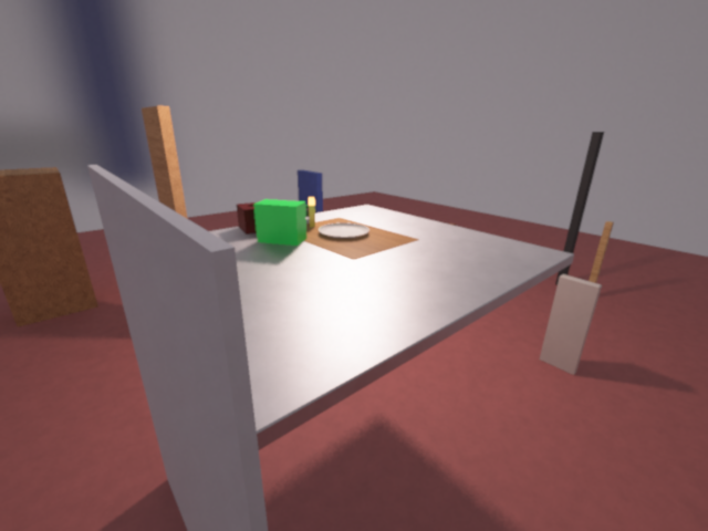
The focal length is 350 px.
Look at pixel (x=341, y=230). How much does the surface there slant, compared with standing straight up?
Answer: 88 degrees
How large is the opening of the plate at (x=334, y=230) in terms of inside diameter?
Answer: 158 mm
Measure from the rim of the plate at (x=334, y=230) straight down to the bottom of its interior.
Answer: 10 mm
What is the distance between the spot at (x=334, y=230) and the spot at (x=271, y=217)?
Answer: 232 mm
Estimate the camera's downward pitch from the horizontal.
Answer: 21 degrees
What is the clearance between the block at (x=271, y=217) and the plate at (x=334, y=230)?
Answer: 48 mm
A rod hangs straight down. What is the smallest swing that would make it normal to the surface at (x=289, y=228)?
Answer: 90 degrees
